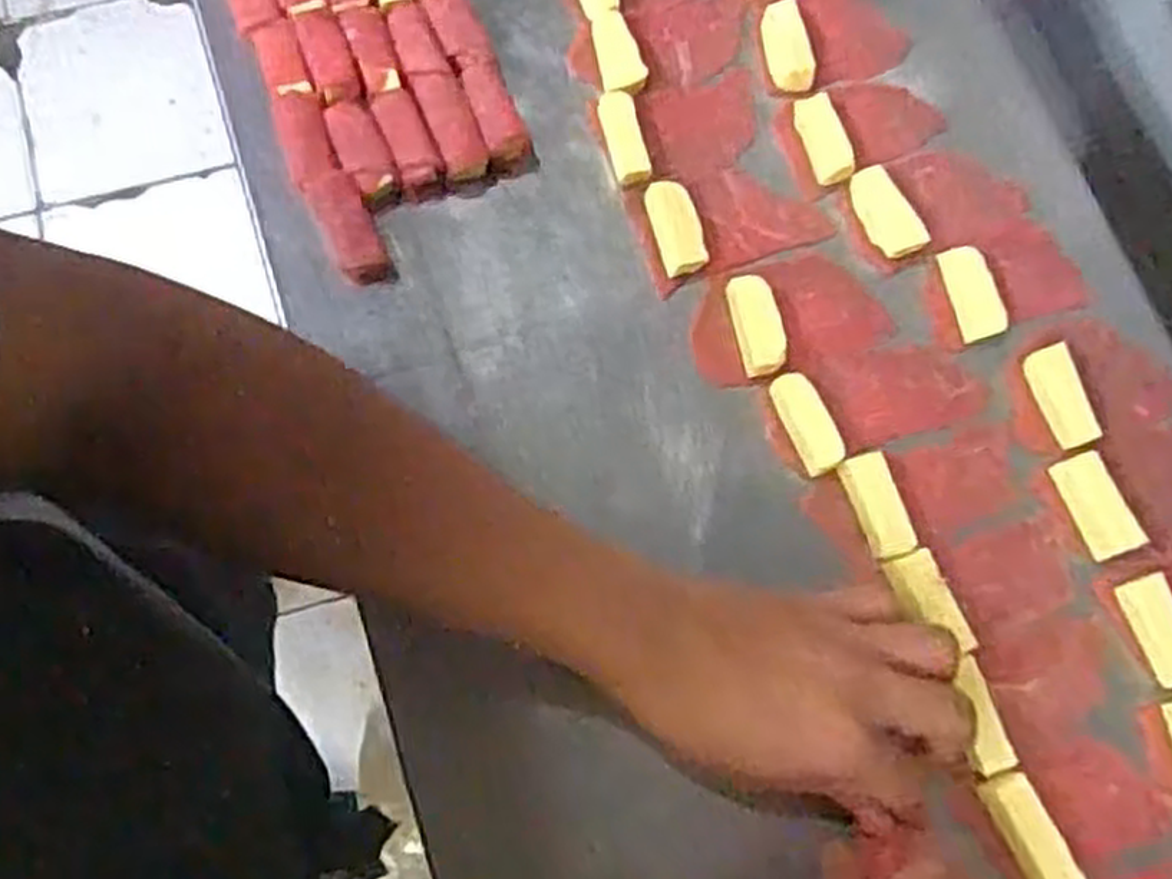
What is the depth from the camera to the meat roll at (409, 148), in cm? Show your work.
Edge pixels: (386, 91), (428, 191)
Real size parallel to the image plane ≈ 5.5 cm
Apparent size = √((428 − 386)² + (191 − 91)²) = 108 px
Focal length ≈ 1070 px
Depth = focal length × real size ÷ apparent size = 1070 × 5.5 ÷ 108 = 54.5 cm
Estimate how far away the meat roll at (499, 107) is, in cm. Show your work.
Edge pixels: (475, 56), (517, 171)
Real size parallel to the image plane ≈ 6.3 cm
Apparent size = √((517 − 475)² + (171 − 56)²) = 122 px
Depth = focal length × real size ÷ apparent size = 1070 × 6.3 ÷ 122 = 55.3 cm
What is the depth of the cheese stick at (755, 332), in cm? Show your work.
Edge pixels: (744, 275), (771, 375)
Real size parallel to the image plane ≈ 5.1 cm
Apparent size = √((771 − 744)² + (375 − 275)²) = 104 px
Depth = focal length × real size ÷ apparent size = 1070 × 5.1 ÷ 104 = 52.5 cm
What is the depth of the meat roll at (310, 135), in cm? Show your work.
Edge pixels: (290, 96), (318, 178)
Real size parallel to the image plane ≈ 4.4 cm
Apparent size = √((318 − 290)² + (178 − 96)²) = 87 px
Depth = focal length × real size ÷ apparent size = 1070 × 4.4 ÷ 87 = 54.1 cm
